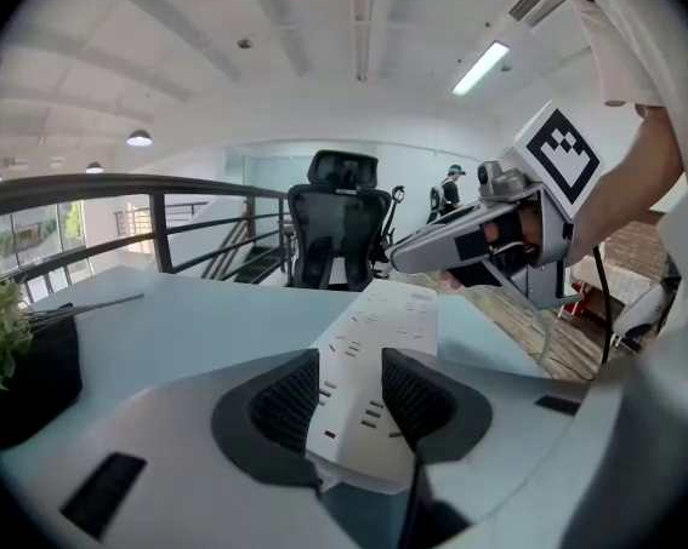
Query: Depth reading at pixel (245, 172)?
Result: 4.19 m
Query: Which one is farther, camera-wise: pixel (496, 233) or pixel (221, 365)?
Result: Pixel (221, 365)
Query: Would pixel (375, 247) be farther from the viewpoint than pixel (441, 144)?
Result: No
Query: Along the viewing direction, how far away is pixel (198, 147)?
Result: 2.82 m
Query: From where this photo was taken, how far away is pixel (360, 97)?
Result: 2.44 m
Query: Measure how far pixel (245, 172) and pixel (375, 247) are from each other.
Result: 4.50 m
